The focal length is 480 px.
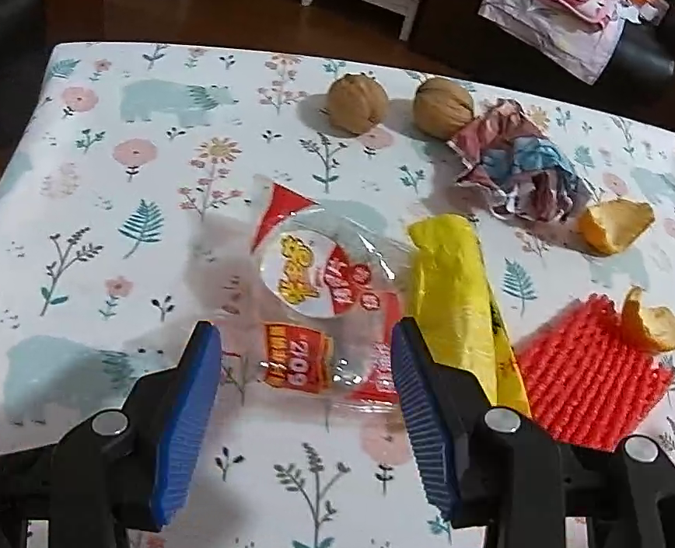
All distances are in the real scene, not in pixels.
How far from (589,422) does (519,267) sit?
9.1cm

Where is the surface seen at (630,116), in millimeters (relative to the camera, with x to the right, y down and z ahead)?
(850, -418, 1137)

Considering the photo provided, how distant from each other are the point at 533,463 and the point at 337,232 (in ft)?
0.425

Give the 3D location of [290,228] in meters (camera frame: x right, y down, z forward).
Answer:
(-0.017, -0.017, 0.177)

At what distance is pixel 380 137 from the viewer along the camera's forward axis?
26.7 centimetres

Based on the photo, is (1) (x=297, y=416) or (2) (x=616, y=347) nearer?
(1) (x=297, y=416)

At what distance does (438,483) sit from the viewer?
3.09 inches

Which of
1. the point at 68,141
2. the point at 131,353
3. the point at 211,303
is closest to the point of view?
the point at 131,353

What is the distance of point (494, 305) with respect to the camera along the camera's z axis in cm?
19.5

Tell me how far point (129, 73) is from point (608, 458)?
293mm

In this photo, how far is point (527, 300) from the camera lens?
222mm

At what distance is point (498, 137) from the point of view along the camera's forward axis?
253 mm

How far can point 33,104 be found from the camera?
778 millimetres

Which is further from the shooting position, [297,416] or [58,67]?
[58,67]

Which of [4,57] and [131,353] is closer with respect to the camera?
[131,353]

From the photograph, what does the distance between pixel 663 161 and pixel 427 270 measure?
29.7 centimetres

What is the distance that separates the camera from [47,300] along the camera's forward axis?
166 millimetres

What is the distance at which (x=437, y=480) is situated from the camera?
0.079 m

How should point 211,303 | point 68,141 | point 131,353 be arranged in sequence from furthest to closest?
point 68,141, point 211,303, point 131,353

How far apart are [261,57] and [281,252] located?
16.4 cm

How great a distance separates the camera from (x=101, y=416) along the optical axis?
0.077 m

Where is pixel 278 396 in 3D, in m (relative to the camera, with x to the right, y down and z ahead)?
(-0.021, 0.045, 0.170)

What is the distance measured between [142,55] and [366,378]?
0.237 meters
